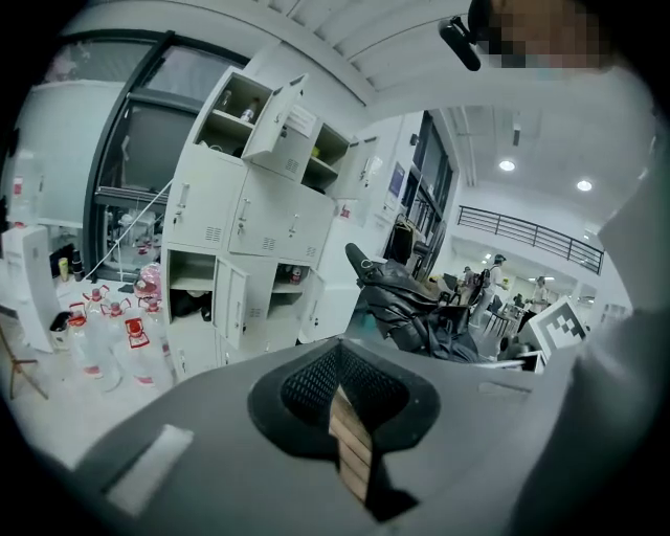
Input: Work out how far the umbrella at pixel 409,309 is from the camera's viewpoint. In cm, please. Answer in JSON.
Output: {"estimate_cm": 20.2}
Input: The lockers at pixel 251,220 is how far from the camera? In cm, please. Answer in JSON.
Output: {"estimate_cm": 71.0}
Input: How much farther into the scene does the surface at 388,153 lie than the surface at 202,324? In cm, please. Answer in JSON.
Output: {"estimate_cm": 92.5}
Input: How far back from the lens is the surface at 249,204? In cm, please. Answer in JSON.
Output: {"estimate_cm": 67.6}
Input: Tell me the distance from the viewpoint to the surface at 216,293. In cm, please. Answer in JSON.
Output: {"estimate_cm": 70.4}
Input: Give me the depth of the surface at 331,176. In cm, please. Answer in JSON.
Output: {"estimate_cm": 103.4}
